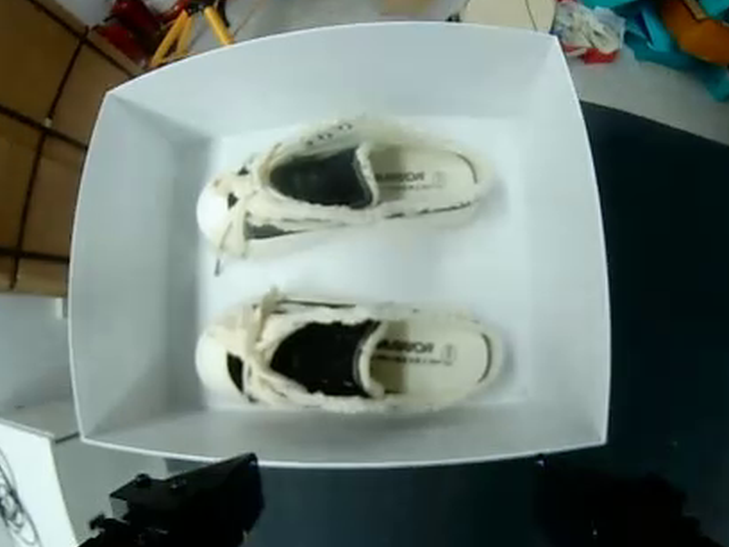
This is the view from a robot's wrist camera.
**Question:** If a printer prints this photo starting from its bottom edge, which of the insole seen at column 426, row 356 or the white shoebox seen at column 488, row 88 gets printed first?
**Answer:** the insole

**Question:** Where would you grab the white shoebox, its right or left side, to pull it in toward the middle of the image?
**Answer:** left

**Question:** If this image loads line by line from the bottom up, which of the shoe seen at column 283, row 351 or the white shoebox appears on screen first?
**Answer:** the shoe

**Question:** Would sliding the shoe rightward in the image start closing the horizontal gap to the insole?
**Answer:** yes

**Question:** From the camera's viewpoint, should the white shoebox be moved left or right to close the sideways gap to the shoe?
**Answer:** left

